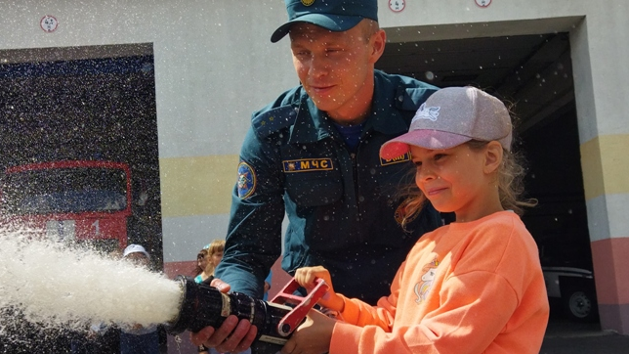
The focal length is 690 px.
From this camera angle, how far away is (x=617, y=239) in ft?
35.7

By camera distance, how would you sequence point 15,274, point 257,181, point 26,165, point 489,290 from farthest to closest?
point 26,165 > point 257,181 > point 15,274 > point 489,290

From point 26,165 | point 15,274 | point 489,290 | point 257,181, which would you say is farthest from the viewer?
point 26,165

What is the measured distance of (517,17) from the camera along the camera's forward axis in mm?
11289

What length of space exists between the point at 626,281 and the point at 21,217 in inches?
358

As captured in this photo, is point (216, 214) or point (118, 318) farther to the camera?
point (216, 214)

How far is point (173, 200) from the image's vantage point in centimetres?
1036

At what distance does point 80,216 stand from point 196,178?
5.96 feet

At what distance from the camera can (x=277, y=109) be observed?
284 cm

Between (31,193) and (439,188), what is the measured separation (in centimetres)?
878

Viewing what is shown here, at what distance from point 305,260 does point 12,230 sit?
6.87 meters

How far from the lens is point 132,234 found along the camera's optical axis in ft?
34.6

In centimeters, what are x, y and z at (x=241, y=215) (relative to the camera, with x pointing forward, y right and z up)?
(277, -30, -16)

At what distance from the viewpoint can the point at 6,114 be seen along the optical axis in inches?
529

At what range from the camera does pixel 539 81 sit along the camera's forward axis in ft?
54.3

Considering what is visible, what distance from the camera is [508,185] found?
2.37 metres

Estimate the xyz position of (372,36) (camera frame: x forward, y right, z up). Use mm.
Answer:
(2795, 230, 559)

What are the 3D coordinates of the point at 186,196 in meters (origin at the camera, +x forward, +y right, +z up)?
(10.39, -1.96, -0.29)

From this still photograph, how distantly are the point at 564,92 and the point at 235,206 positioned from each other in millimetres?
14985

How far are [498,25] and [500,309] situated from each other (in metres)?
10.3

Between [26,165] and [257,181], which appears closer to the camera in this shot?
[257,181]

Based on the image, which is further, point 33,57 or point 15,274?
point 33,57

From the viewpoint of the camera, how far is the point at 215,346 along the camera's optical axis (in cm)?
206
